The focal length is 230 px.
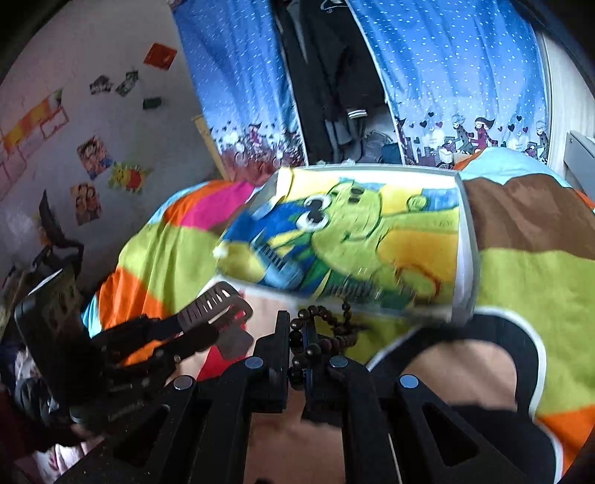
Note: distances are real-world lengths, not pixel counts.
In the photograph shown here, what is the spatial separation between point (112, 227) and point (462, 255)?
2.38m

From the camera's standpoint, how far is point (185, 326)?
166 mm

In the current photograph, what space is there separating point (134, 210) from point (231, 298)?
2241mm

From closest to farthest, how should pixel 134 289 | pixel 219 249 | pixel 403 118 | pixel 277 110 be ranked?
1. pixel 219 249
2. pixel 134 289
3. pixel 403 118
4. pixel 277 110

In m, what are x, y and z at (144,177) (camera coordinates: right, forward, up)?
(-1.438, 1.764, 0.789)

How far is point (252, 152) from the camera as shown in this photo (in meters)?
1.17

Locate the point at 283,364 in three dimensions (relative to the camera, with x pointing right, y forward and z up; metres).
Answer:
(-0.004, 0.078, -0.039)

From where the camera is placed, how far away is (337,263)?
306 mm

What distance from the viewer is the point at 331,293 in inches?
11.06

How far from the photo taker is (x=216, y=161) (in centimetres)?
165.2

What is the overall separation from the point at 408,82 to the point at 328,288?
0.77 m

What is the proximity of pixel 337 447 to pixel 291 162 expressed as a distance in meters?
1.12

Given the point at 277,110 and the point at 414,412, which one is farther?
the point at 277,110

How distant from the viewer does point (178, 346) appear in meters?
0.14

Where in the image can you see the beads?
[323, 328]

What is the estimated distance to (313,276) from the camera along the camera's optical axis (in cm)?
30.8

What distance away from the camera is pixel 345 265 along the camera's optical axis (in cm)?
30.0

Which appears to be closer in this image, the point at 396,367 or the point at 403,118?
the point at 396,367
